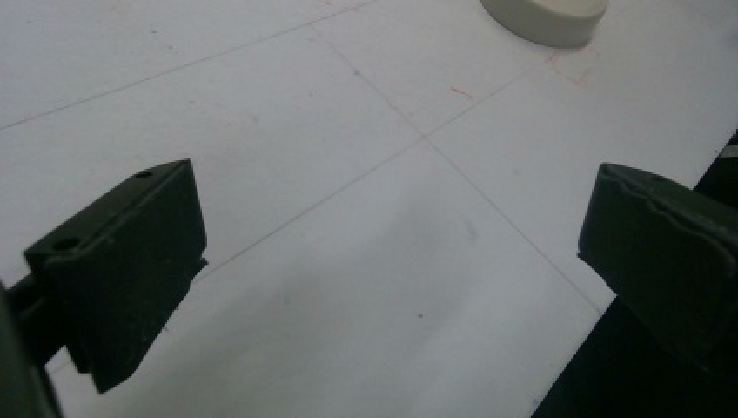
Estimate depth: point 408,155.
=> The camera is 175 millimetres from point 408,155.
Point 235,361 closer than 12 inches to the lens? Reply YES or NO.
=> YES
